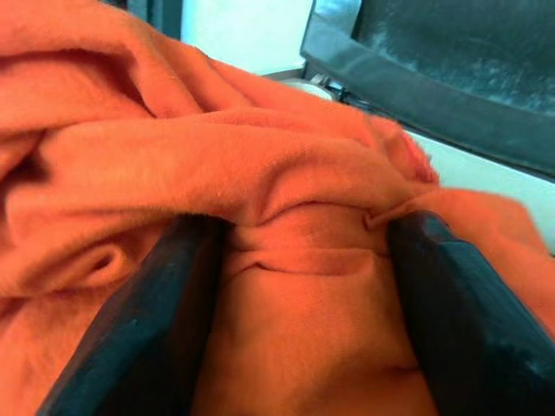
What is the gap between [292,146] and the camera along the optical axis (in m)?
0.07

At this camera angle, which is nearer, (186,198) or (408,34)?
(186,198)

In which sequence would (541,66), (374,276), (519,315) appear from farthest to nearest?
(541,66) > (374,276) > (519,315)

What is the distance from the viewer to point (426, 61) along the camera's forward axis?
1.137 feet

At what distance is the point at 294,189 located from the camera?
0.253 feet

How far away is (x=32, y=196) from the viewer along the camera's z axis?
78 millimetres

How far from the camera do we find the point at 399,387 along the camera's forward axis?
71mm

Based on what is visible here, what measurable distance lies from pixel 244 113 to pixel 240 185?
0.02 metres

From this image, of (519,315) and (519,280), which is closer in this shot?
(519,315)

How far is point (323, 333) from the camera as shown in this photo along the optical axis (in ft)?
0.22

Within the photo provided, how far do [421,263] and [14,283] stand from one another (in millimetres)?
87

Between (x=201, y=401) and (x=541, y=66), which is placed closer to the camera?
(x=201, y=401)

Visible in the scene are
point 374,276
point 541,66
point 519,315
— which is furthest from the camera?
point 541,66

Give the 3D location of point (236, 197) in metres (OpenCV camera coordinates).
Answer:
(-0.009, -0.001, 0.074)

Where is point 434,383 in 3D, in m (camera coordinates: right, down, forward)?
(0.031, 0.036, 0.070)

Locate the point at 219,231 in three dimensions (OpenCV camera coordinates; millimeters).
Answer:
(-14, 7, 82)

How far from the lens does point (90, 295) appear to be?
82 mm

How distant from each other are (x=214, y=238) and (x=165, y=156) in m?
0.02

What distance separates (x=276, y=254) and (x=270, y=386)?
1.04 inches

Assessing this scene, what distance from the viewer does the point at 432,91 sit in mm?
347

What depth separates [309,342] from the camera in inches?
2.65
